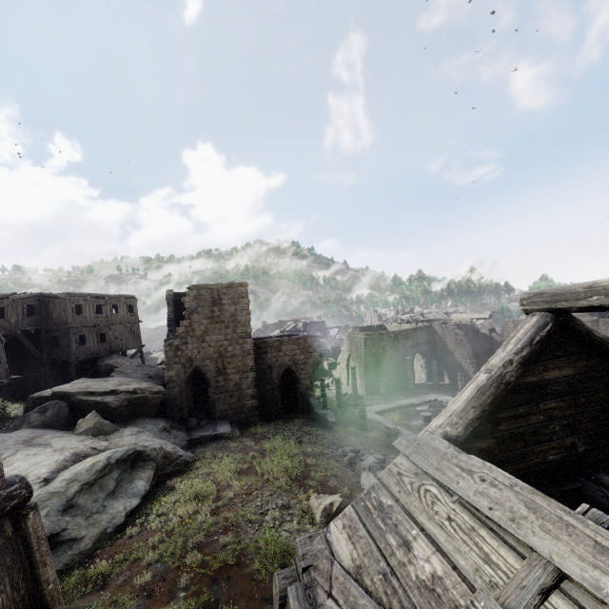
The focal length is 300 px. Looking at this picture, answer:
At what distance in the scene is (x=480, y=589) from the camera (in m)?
2.15

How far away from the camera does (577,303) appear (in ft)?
14.2

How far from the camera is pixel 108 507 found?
1112 cm

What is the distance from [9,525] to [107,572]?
16.6ft

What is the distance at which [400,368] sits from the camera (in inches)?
1420

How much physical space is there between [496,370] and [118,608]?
9.62 metres

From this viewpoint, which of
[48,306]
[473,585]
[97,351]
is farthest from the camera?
[97,351]

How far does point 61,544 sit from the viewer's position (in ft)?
30.2

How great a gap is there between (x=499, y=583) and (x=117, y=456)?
14771mm

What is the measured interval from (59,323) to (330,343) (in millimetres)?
36498

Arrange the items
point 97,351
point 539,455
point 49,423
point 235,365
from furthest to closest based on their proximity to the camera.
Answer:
point 97,351 → point 235,365 → point 49,423 → point 539,455

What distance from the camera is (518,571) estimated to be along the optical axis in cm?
228

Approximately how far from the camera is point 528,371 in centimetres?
463

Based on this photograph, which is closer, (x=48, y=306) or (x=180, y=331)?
(x=180, y=331)

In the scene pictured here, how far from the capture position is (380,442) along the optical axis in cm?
2042

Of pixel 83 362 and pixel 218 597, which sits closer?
pixel 218 597

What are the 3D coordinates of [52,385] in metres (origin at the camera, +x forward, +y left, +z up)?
(26.27, 21.71, -7.02)

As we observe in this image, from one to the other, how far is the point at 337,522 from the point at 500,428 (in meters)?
2.68

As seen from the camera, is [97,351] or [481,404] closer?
[481,404]

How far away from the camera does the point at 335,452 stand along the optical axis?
56.3ft

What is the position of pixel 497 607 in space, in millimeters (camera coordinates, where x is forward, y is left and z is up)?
(2021, -1279, -2012)

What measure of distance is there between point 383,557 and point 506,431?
8.78ft

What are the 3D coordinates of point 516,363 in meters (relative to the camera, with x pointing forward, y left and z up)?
(4.40, -3.06, -0.86)
